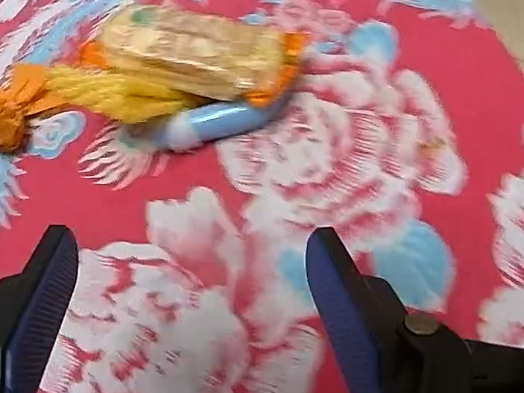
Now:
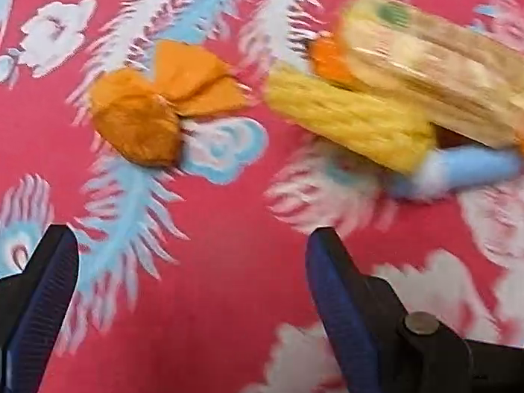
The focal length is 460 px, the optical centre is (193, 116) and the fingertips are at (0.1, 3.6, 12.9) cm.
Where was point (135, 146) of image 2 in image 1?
out of view
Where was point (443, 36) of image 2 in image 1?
[179, 24]
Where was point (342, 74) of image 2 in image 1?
[103, 65]
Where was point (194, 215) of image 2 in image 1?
[32, 182]
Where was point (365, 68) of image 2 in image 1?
[116, 58]
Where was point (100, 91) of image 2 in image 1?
out of view
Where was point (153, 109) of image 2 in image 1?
[5, 112]
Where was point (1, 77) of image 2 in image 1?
out of view
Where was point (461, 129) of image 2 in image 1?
[198, 91]
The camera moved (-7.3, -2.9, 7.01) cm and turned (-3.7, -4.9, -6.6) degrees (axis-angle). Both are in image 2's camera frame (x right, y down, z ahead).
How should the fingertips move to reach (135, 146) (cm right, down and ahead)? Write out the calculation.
Same point in image 1: out of view, so can't triangulate
Estimated depth ~ 19.3 cm
Right of the camera = (x - centre x) * depth / focal length = (135 - 193) * 19.3 / 460 = -2.4 cm
Down from the camera = (y - centre y) * depth / focal length = (146 - 116) * 19.3 / 460 = 1.3 cm
Offset = (right, down, depth) - fingertips = (-2.4, 1.3, 19.3) - (0.1, 3.6, 12.9) = (-2.5, -2.3, 6.4) cm
If I closed now, would that point be between the fingertips? no
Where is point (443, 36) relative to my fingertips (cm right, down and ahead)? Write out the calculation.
Same point in image 1: (179, 24)
Lens distortion: too large to triangulate
Estimated depth ~ 14.7 cm
Right of the camera ~ 9.0 cm
Down from the camera ~ -2.9 cm
Offset = (right, down, depth) - fingertips = (9.0, -2.9, 14.7) - (0.1, 3.6, 12.9) = (8.9, -6.5, 1.8) cm
If I closed now, would that point be between the fingertips? no
